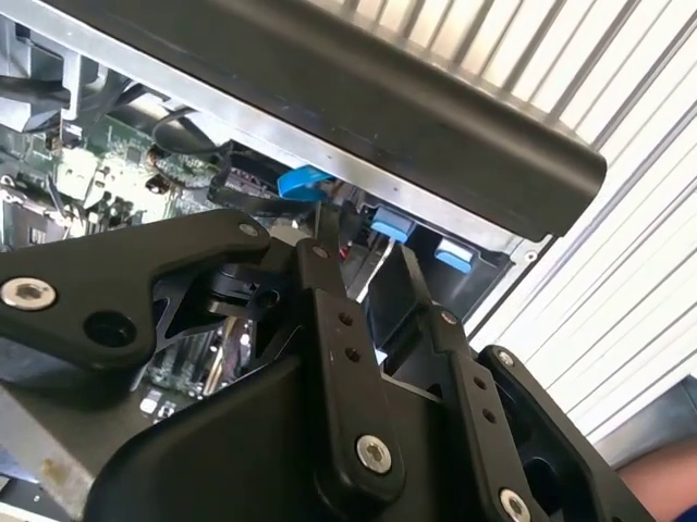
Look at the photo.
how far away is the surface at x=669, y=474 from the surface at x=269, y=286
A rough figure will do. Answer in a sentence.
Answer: Measured in 3D, the distance from the surface at x=269, y=286 to the surface at x=669, y=474 is 78 cm.
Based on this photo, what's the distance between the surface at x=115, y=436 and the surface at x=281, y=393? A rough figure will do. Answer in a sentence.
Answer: A straight line from the surface at x=115, y=436 to the surface at x=281, y=393 would be 3 cm long.
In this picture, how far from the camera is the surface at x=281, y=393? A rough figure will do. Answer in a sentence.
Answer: The distance from the camera to the surface at x=281, y=393 is 8 cm.
